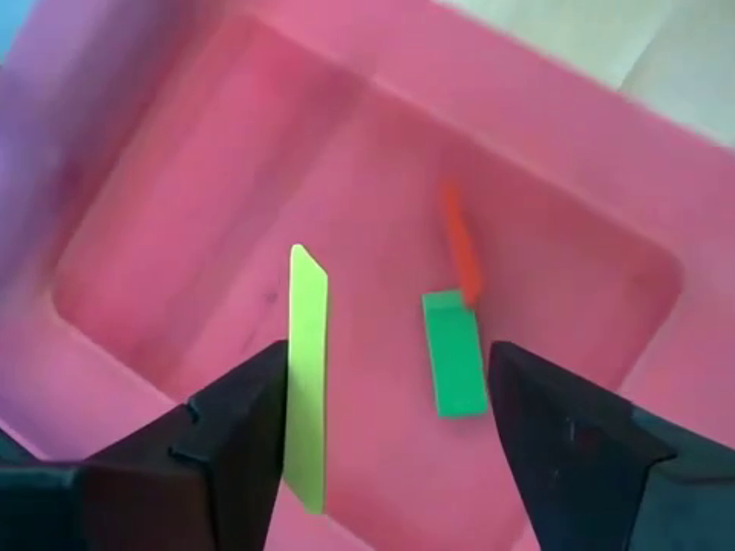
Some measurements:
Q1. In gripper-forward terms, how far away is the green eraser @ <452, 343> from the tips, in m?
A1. 0.080 metres forward.

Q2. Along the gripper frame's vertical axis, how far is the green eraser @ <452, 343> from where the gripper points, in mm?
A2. It's 36 millimetres down in the gripper's frame.

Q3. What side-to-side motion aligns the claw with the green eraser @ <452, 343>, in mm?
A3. Something like 28 millimetres right.

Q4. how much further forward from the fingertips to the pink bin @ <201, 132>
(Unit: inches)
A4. About 5.4 inches, forward only.

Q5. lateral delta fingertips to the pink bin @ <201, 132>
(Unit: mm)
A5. It comes to 81 millimetres left.

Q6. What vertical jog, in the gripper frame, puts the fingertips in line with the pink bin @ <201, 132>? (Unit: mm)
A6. You'd move 42 millimetres up.

